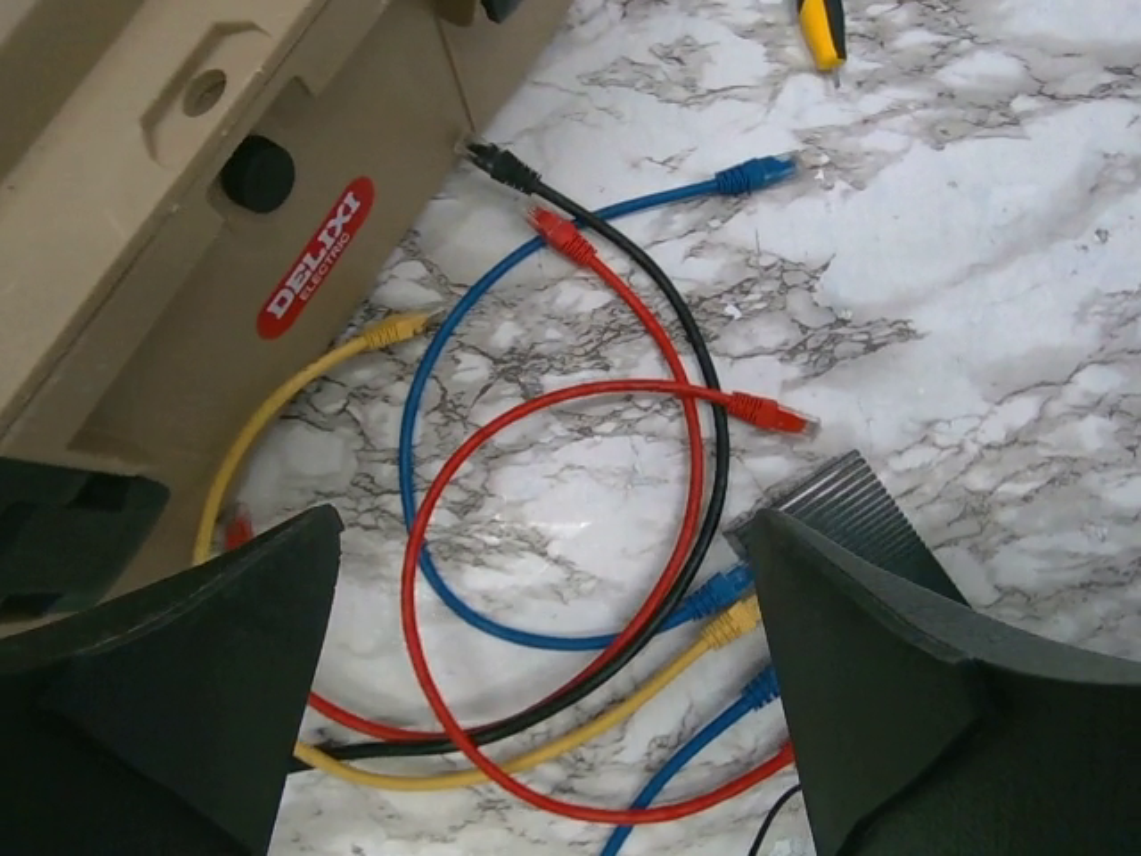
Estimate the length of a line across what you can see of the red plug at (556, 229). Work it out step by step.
Real size ≈ 3.9 cm
Edges: (534, 207), (589, 262)
Apparent size = √((589 - 534)² + (262 - 207)²) = 78 px
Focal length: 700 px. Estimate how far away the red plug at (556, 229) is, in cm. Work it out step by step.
Depth = focal length · real size / apparent size = 700 · 3.9 / 78 = 35.0 cm
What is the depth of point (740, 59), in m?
0.369
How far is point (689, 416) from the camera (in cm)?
32.9
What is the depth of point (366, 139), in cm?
27.3
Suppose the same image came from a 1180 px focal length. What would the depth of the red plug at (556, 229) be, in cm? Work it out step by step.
Depth = focal length · real size / apparent size = 1180 · 3.9 / 78 = 59.0 cm
